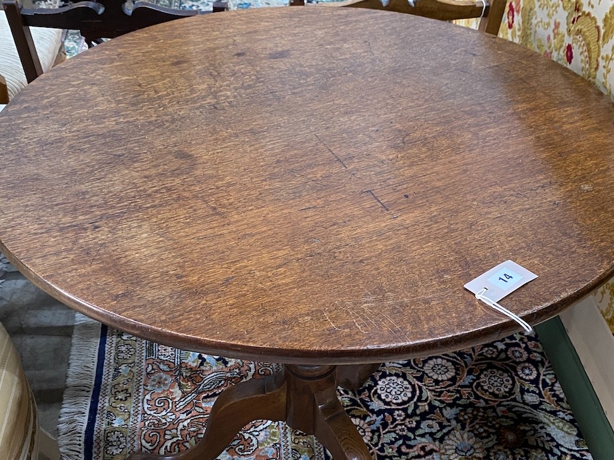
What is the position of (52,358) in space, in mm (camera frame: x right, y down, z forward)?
(-498, 253, 1508)

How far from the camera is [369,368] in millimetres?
1413

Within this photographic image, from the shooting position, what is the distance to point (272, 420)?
124 centimetres

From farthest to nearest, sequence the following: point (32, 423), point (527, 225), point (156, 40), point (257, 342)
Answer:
point (156, 40), point (32, 423), point (527, 225), point (257, 342)

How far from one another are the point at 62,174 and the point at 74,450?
0.63 m

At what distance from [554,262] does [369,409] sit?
0.70 meters

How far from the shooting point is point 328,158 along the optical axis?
36.7 inches

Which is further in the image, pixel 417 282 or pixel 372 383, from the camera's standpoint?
pixel 372 383

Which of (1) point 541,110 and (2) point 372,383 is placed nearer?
(1) point 541,110

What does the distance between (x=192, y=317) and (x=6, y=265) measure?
3.76 ft

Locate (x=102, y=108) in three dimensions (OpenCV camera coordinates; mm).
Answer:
(-266, -157, 1020)

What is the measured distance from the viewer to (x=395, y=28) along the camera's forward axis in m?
1.24

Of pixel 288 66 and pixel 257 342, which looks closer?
pixel 257 342

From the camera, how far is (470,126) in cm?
100

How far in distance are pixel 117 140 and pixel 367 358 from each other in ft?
1.48

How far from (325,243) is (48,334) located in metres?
0.95

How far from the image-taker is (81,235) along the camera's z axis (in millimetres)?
806

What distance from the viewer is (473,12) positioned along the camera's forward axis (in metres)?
1.46

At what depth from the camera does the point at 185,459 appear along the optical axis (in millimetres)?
1248

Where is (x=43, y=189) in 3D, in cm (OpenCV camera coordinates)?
(-29, -4, 87)

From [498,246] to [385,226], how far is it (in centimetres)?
12

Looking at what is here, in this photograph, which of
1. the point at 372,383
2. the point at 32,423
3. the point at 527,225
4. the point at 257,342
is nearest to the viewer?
the point at 257,342

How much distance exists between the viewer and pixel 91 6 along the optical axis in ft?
4.81
